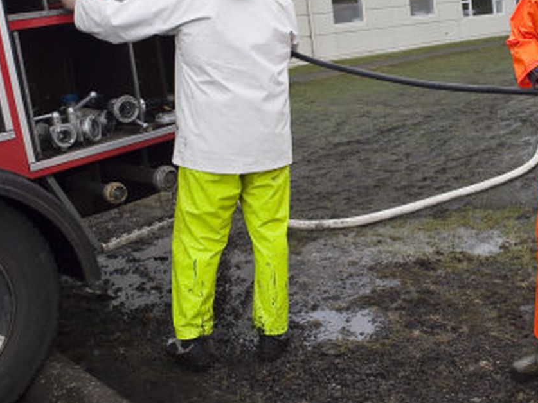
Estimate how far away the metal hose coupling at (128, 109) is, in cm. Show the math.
Edge pixels: (107, 109), (144, 109)
Actual size ≈ 19.2 cm
Apparent size = 144 - 107 = 37 px
Focal length ≈ 680 px
Distance = focal length × actual size / apparent size = 680 × 19.2 / 37 = 352.9 cm
